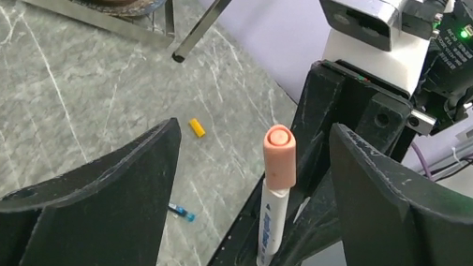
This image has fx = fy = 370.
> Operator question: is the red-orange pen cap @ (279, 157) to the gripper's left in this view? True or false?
False
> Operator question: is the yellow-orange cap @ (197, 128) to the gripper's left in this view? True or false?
True
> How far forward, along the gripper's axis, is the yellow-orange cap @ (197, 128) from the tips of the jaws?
Approx. 9.3 inches
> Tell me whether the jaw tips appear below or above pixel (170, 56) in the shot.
Below
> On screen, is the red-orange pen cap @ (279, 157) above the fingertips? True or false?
False
